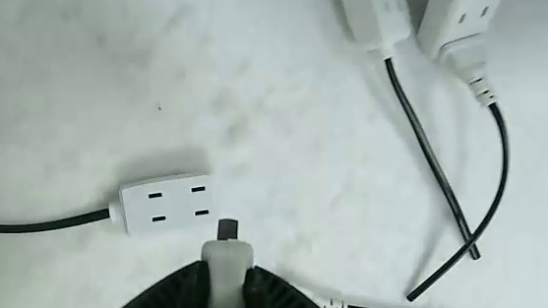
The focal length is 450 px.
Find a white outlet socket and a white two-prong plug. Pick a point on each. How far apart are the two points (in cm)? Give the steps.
White outlet socket: at (164, 205), depth ≈ 24.5 cm
White two-prong plug: at (228, 253), depth ≈ 13.3 cm
Offset across the image ≈ 3.7 cm
Depth offset = 24.5 − 13.3 = 11.2 cm
Total distance = √(offset across the image² + depth offset²) = √(3.7² + 11.2²) = 11.8 cm
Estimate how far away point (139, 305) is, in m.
0.11
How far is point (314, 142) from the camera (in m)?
0.26
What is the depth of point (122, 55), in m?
0.25
